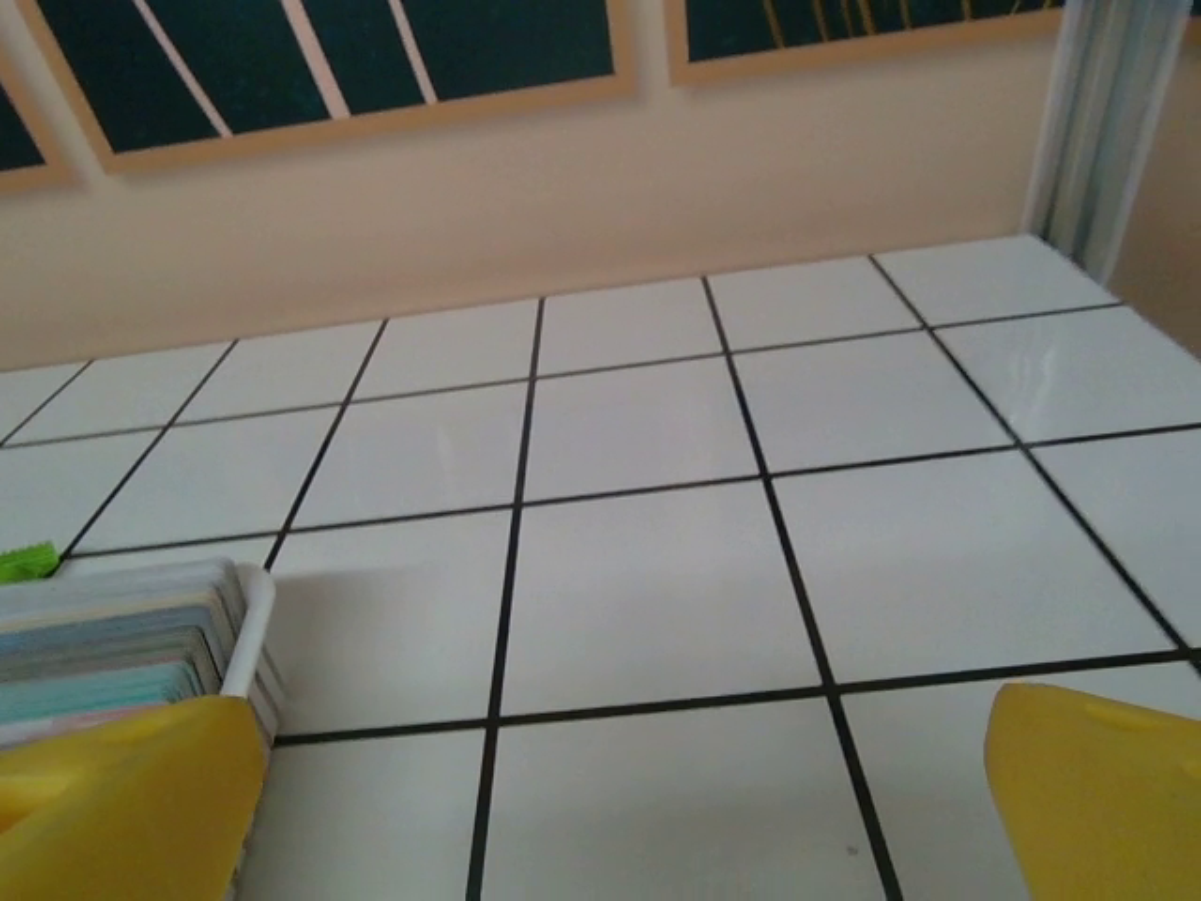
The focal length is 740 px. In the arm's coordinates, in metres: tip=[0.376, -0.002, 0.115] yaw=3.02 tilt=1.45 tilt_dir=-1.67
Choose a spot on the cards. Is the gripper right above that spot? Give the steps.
Cards: at (104, 648)
Going straight down, the gripper lands: below the picture
Error right in the picture ≈ -0.138 m
Error up in the picture ≈ 0.071 m
Picture right, in the arm's axes = (cos(yaw), sin(yaw)) = (cos(3.02), sin(3.02)) = (-0.993, 0.121)
Picture up, in the arm's axes = (-sin(yaw), cos(yaw)) = (-0.121, -0.993)
Move = error right × picture right + error up × picture up = -0.138 × (-0.993, 0.121) + 0.071 × (-0.121, -0.993) = (0.128, -0.087) m
Target = tip + move = (0.376, -0.002) + (0.128, -0.087) = (0.504, -0.089) m
Distance to move = √(0.128² + (-0.087)²) = 0.155 m
Lined up (within 0.02 m)? 0.155 ≥ 0.02, so no
